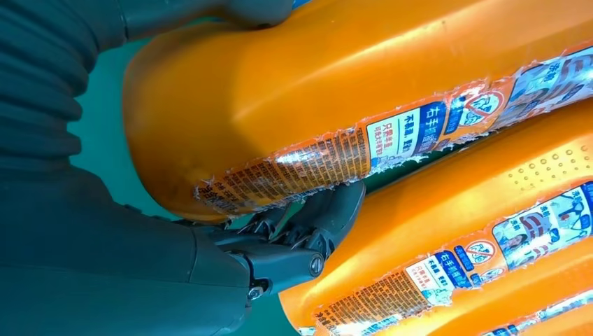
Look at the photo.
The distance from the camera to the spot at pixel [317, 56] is 3.7in.
